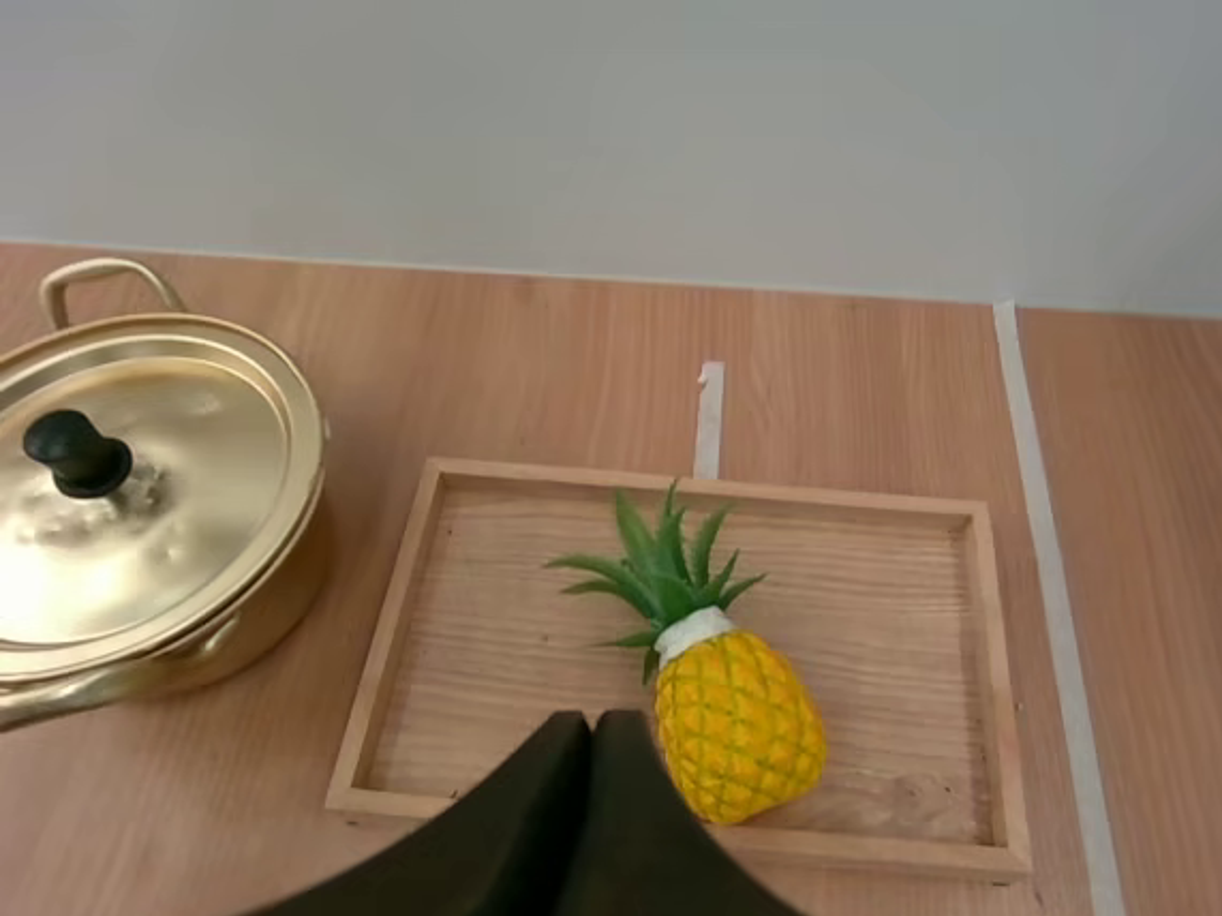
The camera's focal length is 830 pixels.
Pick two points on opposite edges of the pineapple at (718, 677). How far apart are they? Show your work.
Real span ≈ 13.3 cm
Edges: (617, 501), (789, 800)
Apparent span = √((789 - 617)² + (800 - 501)²) = 345 px
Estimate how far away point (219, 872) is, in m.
0.318
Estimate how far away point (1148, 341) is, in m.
0.473
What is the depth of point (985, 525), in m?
0.378
